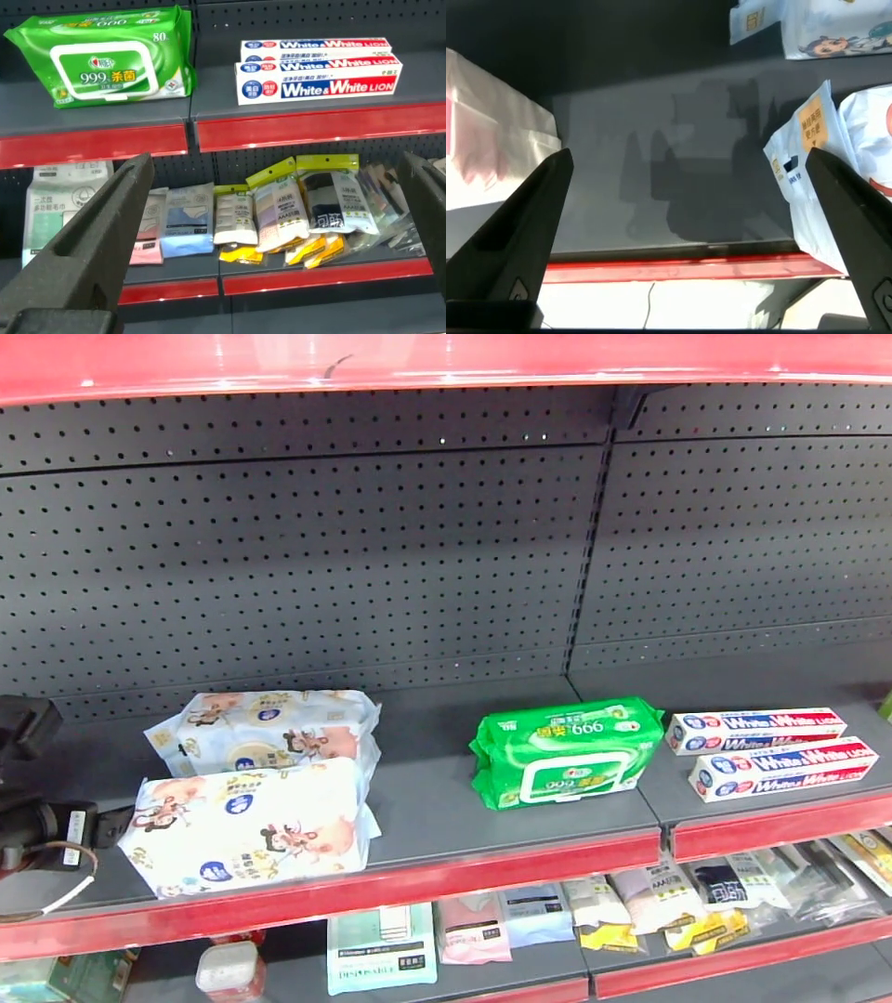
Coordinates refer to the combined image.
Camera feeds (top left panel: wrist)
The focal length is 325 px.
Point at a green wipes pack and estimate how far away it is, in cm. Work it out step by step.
Pixel: (105, 58)
Endpoints: (29, 63), (187, 52)
Apparent size = √((187 - 29)² + (63 - 52)²) = 158 px
True size ≈ 19.0 cm
Distance from the camera = focal length · true size / apparent size = 325 · 19.0 / 158 = 39.1 cm
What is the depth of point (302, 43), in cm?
45.8
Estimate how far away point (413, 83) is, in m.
0.452
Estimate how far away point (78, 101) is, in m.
0.429
